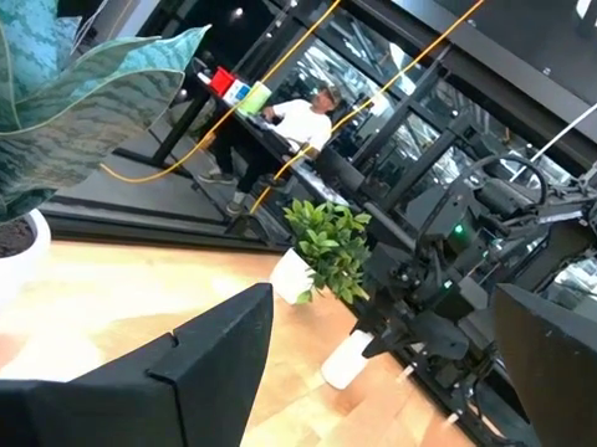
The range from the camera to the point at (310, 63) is 154.8 in.
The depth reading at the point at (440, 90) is 136.5 in.
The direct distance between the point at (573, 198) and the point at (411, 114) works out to 125.4 in.
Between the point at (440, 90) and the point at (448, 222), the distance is 135.5 in.
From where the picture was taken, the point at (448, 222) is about 16.9 in away.
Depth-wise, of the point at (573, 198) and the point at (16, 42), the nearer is the point at (16, 42).
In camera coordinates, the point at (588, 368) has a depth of 2.3 in.
